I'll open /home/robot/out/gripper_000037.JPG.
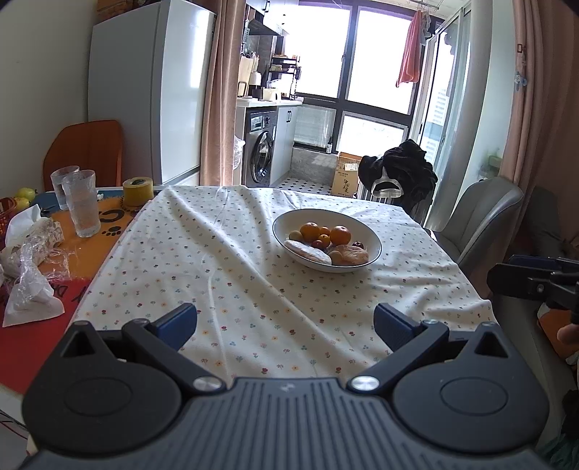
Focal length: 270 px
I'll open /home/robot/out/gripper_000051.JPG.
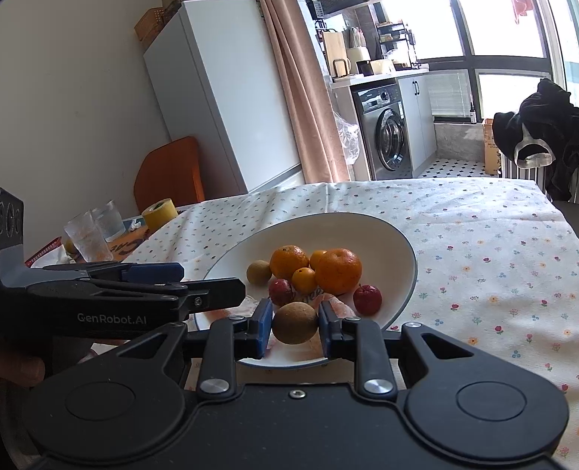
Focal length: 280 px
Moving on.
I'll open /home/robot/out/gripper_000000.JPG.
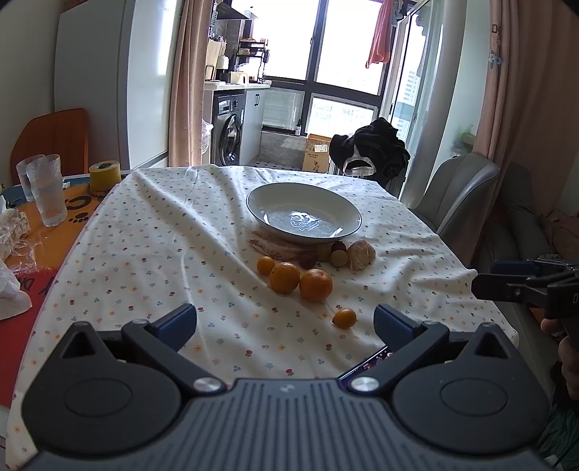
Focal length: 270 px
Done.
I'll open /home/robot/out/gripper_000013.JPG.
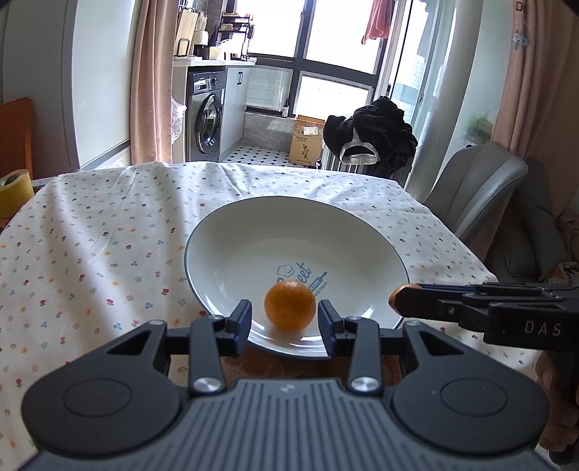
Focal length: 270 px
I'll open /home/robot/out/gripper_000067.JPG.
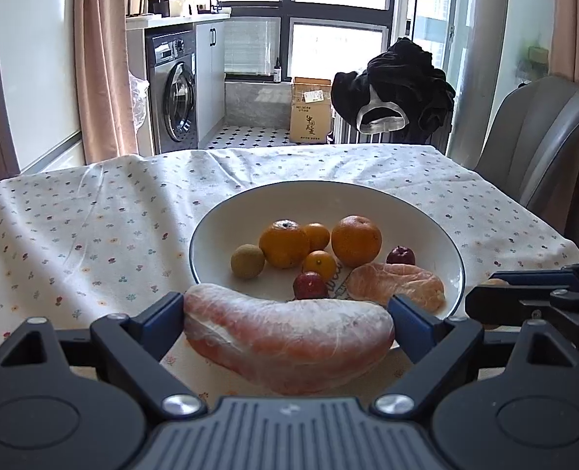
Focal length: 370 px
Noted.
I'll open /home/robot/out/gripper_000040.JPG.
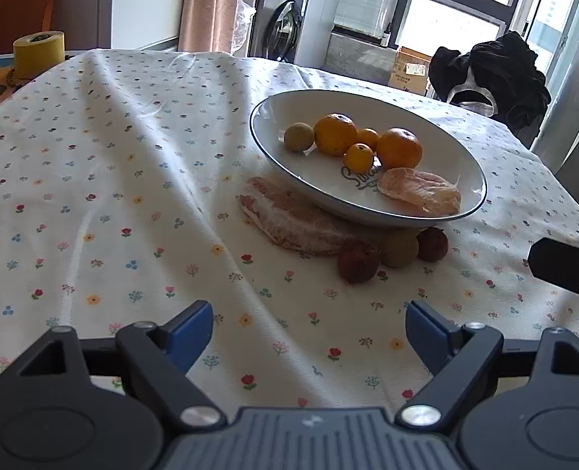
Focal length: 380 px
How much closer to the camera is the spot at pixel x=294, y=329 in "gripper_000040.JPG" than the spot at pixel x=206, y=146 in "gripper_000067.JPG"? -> 86.8 inches
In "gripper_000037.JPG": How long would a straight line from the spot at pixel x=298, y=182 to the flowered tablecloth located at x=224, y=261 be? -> 105.8 inches
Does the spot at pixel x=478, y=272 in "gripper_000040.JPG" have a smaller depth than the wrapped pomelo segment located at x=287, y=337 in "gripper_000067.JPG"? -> No
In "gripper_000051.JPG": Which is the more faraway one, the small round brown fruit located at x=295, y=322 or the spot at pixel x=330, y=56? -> The spot at pixel x=330, y=56
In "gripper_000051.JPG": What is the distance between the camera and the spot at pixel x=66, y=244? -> 25.2 inches
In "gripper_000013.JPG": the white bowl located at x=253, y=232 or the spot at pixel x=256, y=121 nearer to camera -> The white bowl located at x=253, y=232
